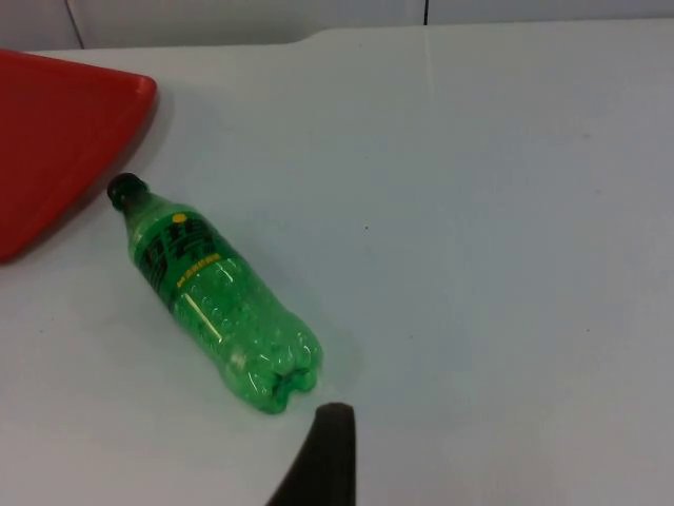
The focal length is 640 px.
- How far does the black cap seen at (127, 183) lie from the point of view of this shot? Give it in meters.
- 0.520 meters
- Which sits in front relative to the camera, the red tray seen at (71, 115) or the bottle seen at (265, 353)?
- the bottle
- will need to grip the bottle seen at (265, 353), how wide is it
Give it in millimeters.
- 63 millimeters
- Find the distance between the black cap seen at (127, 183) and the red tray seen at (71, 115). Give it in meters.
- 0.167 meters
